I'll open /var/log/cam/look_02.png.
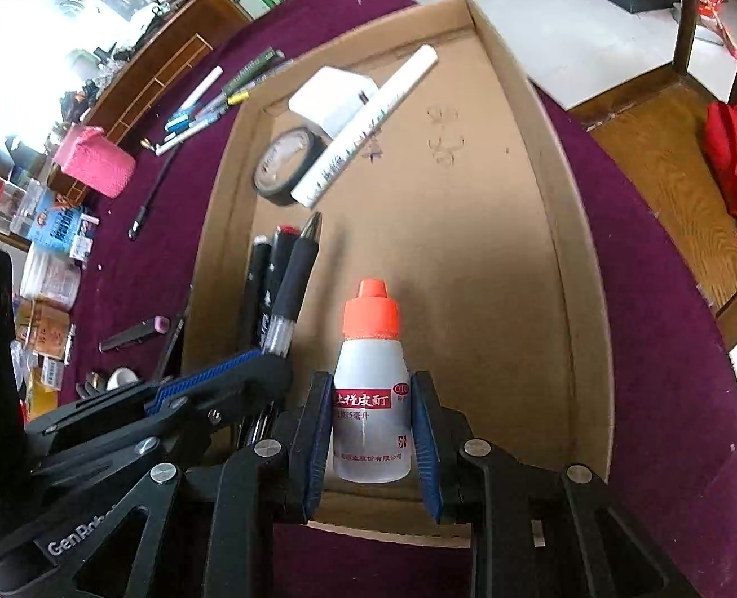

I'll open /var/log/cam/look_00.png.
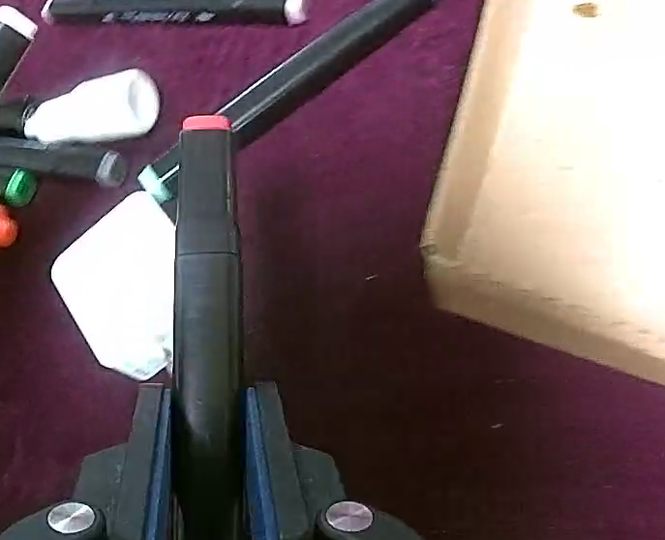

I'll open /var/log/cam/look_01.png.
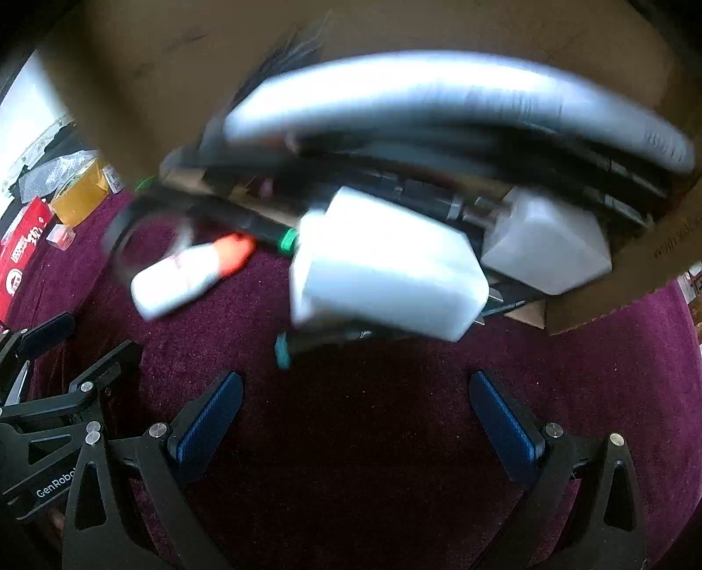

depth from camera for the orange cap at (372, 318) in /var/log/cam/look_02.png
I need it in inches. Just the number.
4.6
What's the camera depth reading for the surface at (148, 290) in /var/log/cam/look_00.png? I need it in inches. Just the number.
7.1
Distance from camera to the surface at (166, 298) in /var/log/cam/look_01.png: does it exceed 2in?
yes
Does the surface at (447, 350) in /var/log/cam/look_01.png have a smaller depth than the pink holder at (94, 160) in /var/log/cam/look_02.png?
yes
